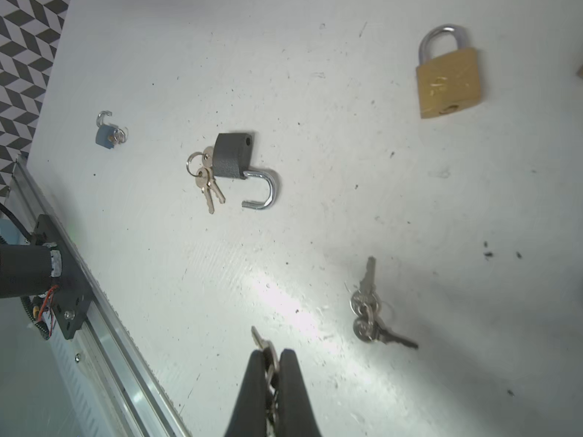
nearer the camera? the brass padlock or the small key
the brass padlock

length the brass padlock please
47 mm

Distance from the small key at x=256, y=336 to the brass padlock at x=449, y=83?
165 mm

